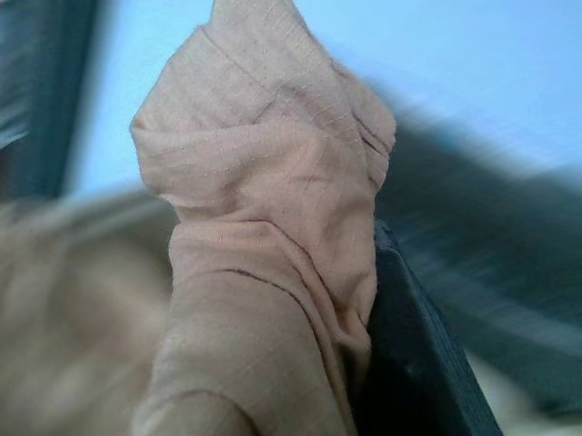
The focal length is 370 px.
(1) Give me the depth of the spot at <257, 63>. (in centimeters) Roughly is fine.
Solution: I'd estimate 8 centimeters.
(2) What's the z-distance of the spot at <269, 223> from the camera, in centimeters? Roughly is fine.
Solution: Its depth is about 7 centimeters.
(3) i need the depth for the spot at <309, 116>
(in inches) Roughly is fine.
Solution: Roughly 3 inches from the viewpoint.
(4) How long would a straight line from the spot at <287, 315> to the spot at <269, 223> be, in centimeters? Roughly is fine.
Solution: Roughly 2 centimeters.
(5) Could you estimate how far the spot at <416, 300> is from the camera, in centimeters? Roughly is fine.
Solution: It's 6 centimeters away.
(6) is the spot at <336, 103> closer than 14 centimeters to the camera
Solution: yep
